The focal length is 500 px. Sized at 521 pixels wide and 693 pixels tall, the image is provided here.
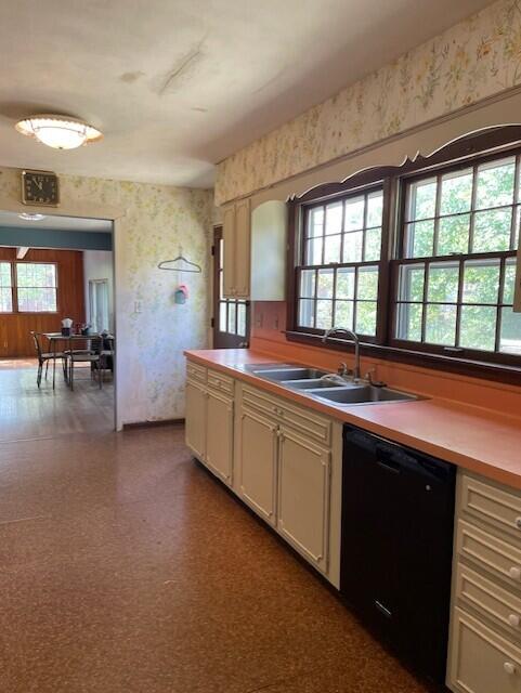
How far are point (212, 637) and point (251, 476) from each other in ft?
3.37

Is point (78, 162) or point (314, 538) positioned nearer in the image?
point (314, 538)

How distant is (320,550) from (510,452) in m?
1.08

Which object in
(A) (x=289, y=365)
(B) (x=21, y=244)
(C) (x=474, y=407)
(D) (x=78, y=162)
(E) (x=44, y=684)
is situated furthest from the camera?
(B) (x=21, y=244)

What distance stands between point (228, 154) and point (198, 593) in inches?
124

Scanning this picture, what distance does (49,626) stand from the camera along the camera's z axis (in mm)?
2096

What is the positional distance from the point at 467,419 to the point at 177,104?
2.36 meters

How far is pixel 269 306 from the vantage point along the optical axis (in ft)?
13.4

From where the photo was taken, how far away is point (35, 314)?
10.9 meters

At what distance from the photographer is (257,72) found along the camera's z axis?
251 cm

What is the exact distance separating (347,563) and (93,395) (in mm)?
5433

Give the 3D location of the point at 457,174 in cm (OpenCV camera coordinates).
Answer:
(93, -81, 238)

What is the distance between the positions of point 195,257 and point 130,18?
10.6ft

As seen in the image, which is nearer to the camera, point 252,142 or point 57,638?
point 57,638

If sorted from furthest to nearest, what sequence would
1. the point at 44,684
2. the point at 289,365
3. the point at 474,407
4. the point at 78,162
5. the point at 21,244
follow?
the point at 21,244 → the point at 78,162 → the point at 289,365 → the point at 474,407 → the point at 44,684

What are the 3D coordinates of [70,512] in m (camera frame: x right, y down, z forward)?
(-1.20, 1.05, 3.16)

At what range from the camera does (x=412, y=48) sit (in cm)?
225

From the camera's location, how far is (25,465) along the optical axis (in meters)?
4.02

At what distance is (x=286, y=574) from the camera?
2.51 m

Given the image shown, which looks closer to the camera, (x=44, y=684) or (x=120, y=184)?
(x=44, y=684)

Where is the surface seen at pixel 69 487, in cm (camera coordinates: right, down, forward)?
(-136, 101, 357)

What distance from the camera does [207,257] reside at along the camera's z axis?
17.5 feet

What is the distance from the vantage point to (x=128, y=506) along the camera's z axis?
10.7ft
